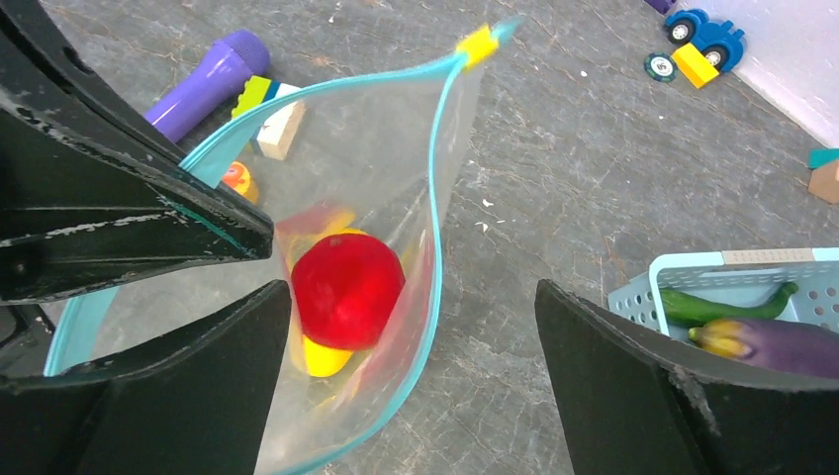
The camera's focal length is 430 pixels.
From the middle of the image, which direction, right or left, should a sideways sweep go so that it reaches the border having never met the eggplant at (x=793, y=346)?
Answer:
left
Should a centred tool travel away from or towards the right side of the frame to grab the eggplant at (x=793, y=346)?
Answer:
towards
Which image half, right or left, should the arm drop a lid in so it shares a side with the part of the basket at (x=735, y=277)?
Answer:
right
